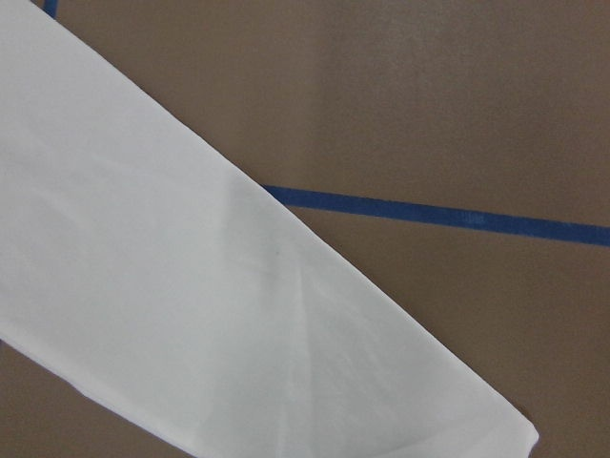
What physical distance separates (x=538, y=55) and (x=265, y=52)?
0.507 feet

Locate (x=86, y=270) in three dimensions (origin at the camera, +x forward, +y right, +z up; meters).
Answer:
(0.274, -0.137, -0.027)

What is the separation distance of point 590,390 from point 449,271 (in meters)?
0.10

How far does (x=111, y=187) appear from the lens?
27.4cm

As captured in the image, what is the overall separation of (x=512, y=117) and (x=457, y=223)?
0.07 metres

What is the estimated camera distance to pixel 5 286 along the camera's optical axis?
281 mm

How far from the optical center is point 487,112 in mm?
245

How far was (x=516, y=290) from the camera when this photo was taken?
0.787ft

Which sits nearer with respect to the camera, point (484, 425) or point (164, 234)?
point (484, 425)

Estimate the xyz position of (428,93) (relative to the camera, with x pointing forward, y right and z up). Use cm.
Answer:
(25.0, 6.9, 7.6)

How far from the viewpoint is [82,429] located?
271 millimetres

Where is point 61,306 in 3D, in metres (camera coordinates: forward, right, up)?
(0.275, -0.153, -0.049)

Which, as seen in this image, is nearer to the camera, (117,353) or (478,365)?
(478,365)

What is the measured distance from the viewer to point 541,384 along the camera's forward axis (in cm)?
23.6

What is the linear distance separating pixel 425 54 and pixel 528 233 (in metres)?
0.12

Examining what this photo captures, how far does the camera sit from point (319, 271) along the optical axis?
0.827 feet

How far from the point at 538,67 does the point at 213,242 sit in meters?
0.21

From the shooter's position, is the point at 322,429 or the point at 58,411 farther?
the point at 58,411

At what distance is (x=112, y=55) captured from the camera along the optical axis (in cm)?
27.8

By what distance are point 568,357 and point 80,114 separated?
0.32 m

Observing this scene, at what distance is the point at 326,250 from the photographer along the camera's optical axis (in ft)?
0.83
